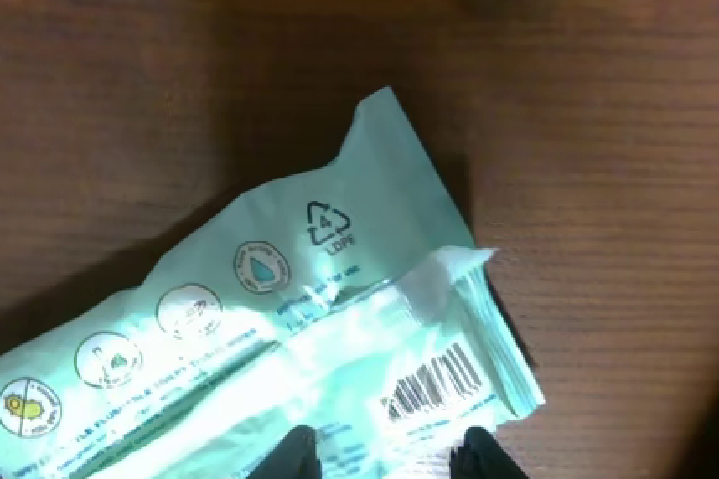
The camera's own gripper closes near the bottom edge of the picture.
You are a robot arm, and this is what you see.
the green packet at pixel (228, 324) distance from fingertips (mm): 43
